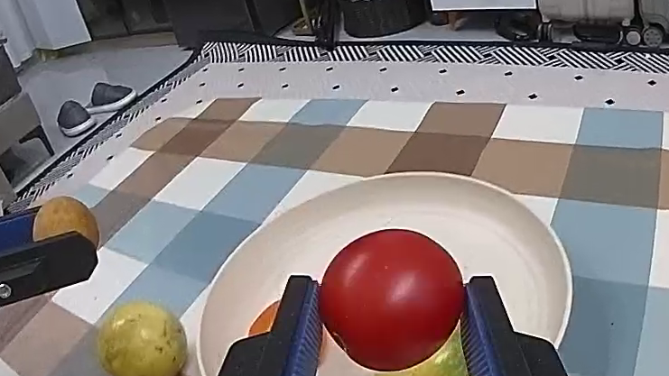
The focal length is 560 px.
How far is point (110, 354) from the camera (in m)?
0.256
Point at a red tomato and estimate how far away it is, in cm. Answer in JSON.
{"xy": [390, 299], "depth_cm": 11.0}
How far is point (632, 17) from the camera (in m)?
1.466
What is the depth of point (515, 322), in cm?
27.0
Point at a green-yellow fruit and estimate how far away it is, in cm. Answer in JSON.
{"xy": [139, 340], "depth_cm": 25.9}
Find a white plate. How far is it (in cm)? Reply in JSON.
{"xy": [480, 222], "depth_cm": 33.0}
